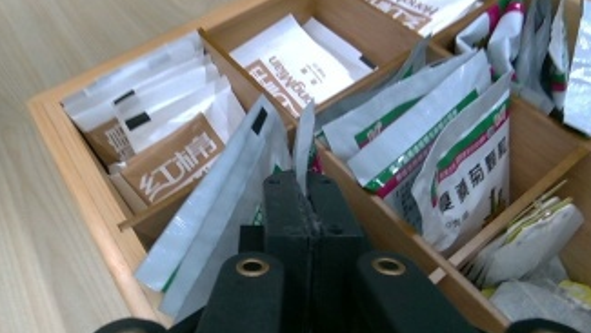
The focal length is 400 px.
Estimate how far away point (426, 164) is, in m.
0.116
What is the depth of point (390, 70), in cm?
15.6
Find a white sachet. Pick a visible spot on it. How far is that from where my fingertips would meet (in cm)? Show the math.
Where the fingertips would meet: at (292, 199), depth ≈ 11.2 cm
White sachet: at (217, 206), depth ≈ 11.5 cm
Forward = object depth - fingertip depth = 11.5 - 11.2 = 0.3 cm
Right of the fingertips ≈ -2.1 cm
Down from the fingertips ≈ 0.2 cm
Straight-line distance = sqrt(forward^2 + right^2 + down^2) = sqrt(0.3^2 + (-2.1)^2 + 0.2^2) = 2.1 cm
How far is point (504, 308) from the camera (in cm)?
12.3
